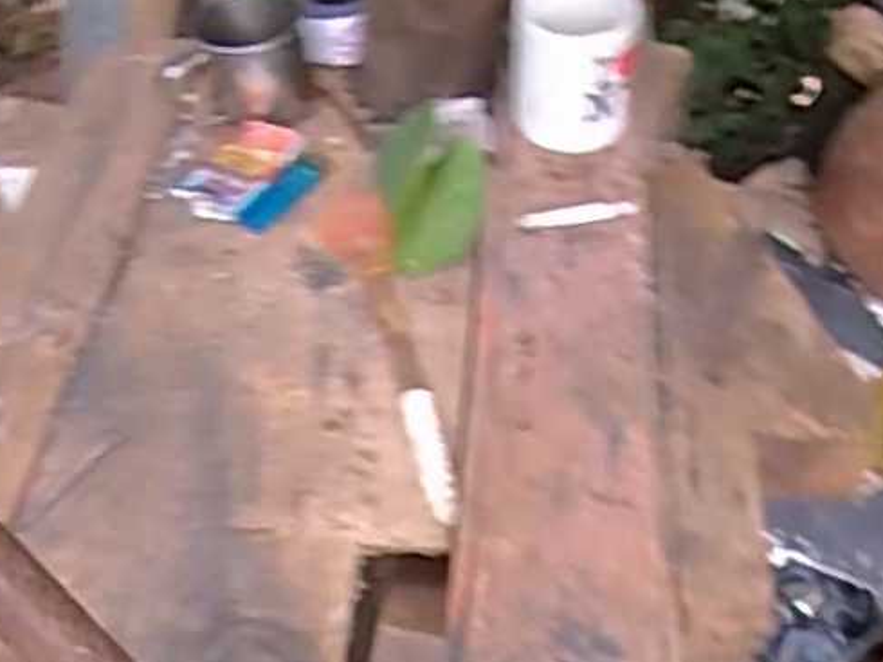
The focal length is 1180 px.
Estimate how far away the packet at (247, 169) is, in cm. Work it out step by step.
Edge pixels: (198, 218), (297, 130)
Actual span ≈ 9.6 cm
Apparent span = √((297 - 198)² + (218 - 130)²) = 132 px
Distance = focal length · actual span / apparent span = 1180 · 9.6 / 132 = 85.8 cm
